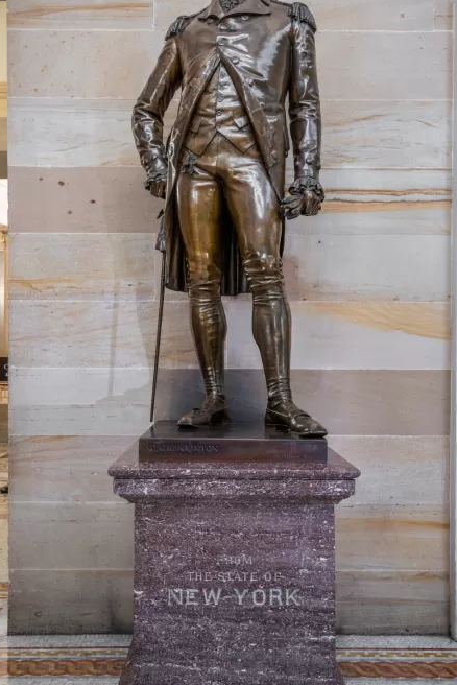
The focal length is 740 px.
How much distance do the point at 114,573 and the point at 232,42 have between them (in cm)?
272

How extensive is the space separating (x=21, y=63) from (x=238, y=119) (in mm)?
1577

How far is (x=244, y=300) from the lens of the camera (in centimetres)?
401

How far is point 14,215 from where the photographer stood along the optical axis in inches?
156

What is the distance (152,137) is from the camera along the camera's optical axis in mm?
3199

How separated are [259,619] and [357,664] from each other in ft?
3.66

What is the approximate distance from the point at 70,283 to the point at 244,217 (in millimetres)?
1340

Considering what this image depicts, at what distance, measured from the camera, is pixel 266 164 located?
3050 mm

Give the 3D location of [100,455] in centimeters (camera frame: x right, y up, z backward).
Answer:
(-68, -61, -401)

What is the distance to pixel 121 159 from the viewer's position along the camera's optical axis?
400 centimetres

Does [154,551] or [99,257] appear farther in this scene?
[99,257]

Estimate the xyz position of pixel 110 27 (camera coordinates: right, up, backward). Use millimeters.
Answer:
(-639, 1697, -3958)

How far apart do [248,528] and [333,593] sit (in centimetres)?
38

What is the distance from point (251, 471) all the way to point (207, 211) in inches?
44.6

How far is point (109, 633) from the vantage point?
13.0 feet

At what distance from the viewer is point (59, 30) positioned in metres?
3.96

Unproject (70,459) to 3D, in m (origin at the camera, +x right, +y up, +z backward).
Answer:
(-0.85, -0.63, -4.01)

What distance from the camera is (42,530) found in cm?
400

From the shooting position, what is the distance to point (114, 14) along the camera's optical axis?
395cm

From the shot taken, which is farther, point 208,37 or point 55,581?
point 55,581

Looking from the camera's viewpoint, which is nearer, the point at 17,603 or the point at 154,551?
the point at 154,551
